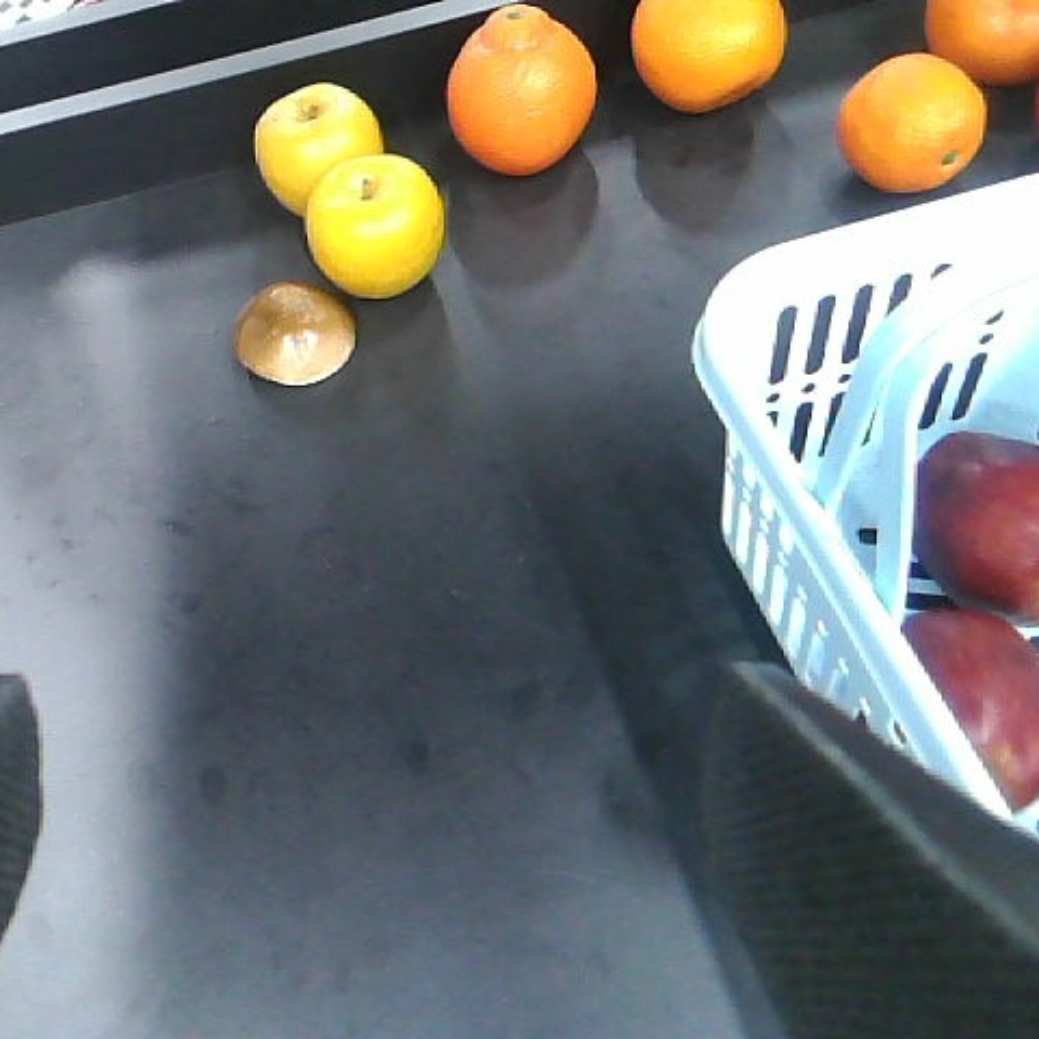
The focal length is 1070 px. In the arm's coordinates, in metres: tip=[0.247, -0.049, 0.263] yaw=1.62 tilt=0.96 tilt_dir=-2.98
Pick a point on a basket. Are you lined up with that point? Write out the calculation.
Basket: at (925, 323)
Going straight down, the gripper lands: below the image
Error right in the image ≈ 0.144 m
Error up in the image ≈ 0.170 m
Image right, in the arm's axes = (cos(yaw), sin(yaw)) = (cos(1.62), sin(1.62)) = (-0.049, 0.999)
Image up, in the arm's axes = (-sin(yaw), cos(yaw)) = (-0.999, -0.049)
Move = error right * image right + error up * image up = 0.144 * (-0.049, 0.999) + 0.170 * (-0.999, -0.049) = (-0.177, 0.136) m
New position = tip + move = (0.247, -0.049) + (-0.177, 0.136) = (0.070, 0.087) m
Distance to move = sqrt((-0.177)^2 + 0.136^2) = 0.223 m
Lined up (within 0.02 m)? 0.223 >= 0.02, so no
